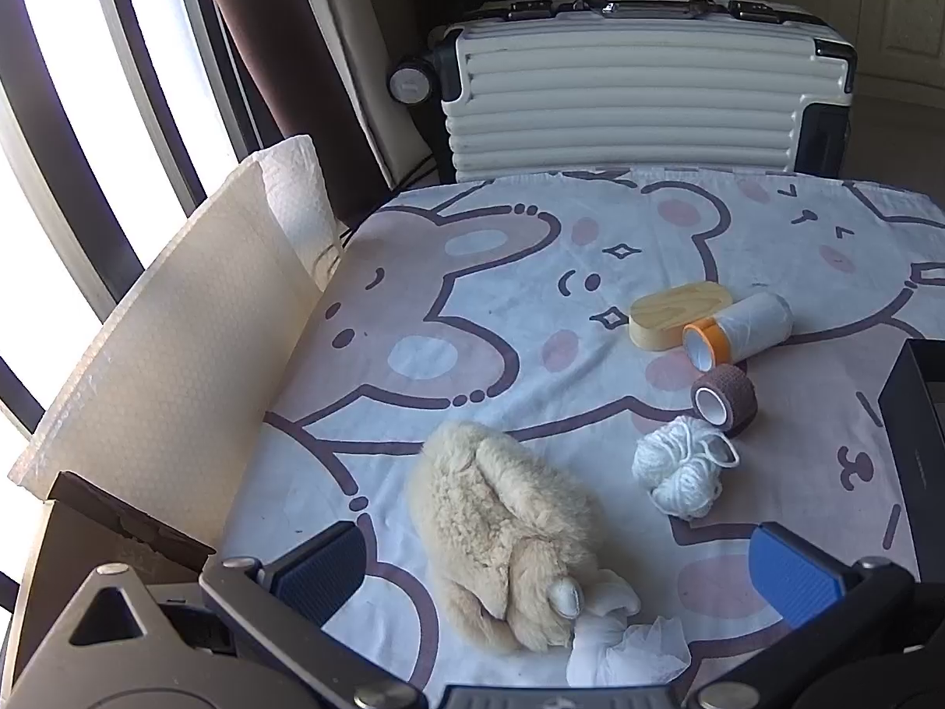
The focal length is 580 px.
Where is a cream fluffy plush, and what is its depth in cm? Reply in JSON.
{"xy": [509, 531], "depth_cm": 30.1}
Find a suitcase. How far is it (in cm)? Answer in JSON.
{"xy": [587, 81], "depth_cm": 57.9}
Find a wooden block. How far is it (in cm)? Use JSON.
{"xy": [656, 317], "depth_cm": 46.6}
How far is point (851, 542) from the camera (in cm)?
34.4
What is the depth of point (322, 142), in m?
0.596
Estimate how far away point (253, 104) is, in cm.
56.1
